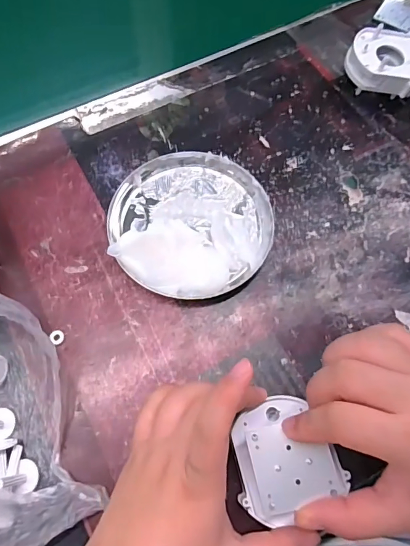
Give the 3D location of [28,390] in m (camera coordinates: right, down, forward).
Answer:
(-0.124, 0.082, 0.272)

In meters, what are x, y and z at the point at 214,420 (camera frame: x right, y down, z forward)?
(0.004, 0.072, 0.198)

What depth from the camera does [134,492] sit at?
0.712 feet

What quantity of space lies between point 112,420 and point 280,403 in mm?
112

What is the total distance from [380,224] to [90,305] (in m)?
0.239

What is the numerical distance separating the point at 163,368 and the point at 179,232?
101 mm

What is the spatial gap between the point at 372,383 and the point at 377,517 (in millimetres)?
64

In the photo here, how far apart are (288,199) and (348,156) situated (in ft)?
0.234

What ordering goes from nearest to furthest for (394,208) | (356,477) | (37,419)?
(356,477) < (37,419) < (394,208)

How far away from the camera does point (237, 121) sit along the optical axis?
1.213ft

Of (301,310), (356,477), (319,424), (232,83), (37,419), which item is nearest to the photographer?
(319,424)

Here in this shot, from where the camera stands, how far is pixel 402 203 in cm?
34.1

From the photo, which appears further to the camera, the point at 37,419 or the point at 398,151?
the point at 398,151

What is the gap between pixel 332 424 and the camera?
0.199 meters

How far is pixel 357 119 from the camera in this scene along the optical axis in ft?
1.236

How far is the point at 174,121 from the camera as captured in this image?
1.206 ft

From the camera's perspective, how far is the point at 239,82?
0.389m

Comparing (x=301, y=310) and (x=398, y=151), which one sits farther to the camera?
(x=398, y=151)

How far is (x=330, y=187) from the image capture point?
13.68 inches

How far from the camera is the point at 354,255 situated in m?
0.324

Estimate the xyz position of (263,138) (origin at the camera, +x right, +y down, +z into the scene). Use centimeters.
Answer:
(5.2, -12.2, 36.4)

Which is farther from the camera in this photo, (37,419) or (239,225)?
(239,225)

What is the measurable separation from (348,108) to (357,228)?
13.0 cm
